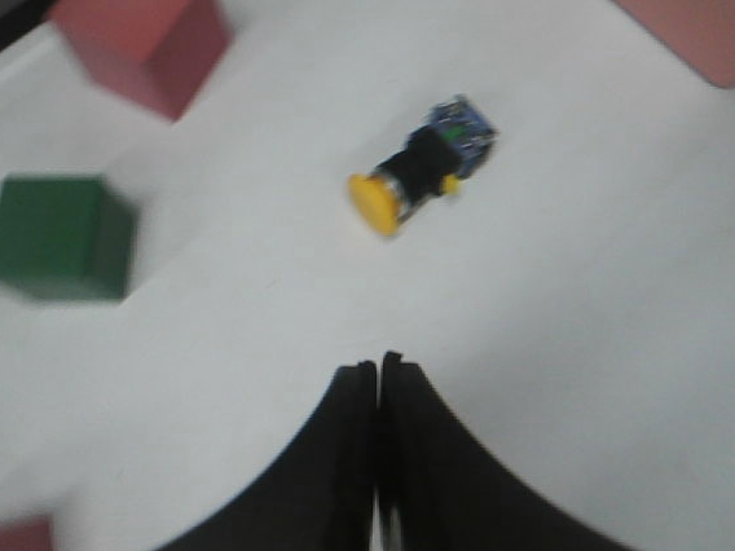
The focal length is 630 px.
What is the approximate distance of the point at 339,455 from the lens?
8.5 centimetres

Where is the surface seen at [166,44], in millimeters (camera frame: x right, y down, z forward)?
(-101, -116, 318)

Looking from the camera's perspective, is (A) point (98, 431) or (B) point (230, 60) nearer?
(A) point (98, 431)

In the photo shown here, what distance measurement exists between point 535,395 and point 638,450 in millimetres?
54

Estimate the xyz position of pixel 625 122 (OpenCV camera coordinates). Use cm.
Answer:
(14.6, -8.7, 35.6)

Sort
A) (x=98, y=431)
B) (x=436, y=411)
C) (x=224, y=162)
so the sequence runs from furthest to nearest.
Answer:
(x=224, y=162), (x=98, y=431), (x=436, y=411)

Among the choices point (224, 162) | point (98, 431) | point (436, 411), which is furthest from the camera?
point (224, 162)

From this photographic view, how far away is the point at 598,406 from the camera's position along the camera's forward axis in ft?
1.036

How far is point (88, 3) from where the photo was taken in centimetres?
31.8

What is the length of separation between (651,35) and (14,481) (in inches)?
16.41

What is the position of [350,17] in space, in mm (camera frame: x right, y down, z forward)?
(-11, -156, 382)

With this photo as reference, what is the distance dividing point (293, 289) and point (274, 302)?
1.2 cm

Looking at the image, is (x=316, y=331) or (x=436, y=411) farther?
(x=316, y=331)

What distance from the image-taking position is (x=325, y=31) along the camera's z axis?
37.9 cm

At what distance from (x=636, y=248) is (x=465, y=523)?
0.992 feet

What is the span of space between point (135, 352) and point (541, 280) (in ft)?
0.702

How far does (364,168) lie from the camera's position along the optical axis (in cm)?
35.5

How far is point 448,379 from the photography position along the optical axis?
32.2 centimetres

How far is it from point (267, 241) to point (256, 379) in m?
0.074

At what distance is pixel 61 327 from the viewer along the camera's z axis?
1.095 ft

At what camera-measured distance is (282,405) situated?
320 mm

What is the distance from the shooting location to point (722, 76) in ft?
1.137

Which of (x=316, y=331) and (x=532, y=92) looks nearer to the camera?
(x=316, y=331)
